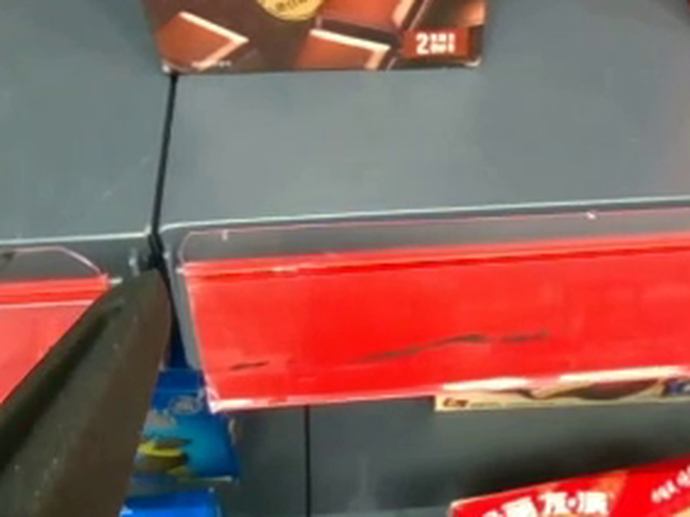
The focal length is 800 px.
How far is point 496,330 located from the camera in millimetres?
199

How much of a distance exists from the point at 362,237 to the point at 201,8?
7.8 cm

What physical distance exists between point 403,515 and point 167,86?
0.40 metres

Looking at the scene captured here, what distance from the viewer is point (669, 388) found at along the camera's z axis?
1.905ft

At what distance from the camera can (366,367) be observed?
0.20 m

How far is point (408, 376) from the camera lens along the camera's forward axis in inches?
8.05

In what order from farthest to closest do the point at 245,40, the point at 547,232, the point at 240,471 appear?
the point at 240,471, the point at 245,40, the point at 547,232

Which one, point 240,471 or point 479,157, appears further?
point 240,471

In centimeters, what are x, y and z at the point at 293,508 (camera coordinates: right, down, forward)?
(-3.6, 18.0, 56.5)

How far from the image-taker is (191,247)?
196 millimetres

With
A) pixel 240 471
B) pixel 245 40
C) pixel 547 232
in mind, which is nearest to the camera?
pixel 547 232

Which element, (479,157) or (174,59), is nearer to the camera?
(479,157)

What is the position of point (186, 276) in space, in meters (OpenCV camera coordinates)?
(-0.037, 0.005, 0.192)

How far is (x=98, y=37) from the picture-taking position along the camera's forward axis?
252mm

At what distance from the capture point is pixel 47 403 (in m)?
0.10

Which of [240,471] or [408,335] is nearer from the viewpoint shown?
[408,335]

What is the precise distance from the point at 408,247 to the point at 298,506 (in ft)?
1.37

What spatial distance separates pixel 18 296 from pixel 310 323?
0.228 feet

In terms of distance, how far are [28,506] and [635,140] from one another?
0.18 meters

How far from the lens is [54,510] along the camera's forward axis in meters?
0.09

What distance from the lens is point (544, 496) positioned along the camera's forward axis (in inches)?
17.40

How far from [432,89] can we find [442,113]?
0.034 ft

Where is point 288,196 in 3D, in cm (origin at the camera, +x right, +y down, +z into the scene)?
(-1.3, -1.5, 20.3)
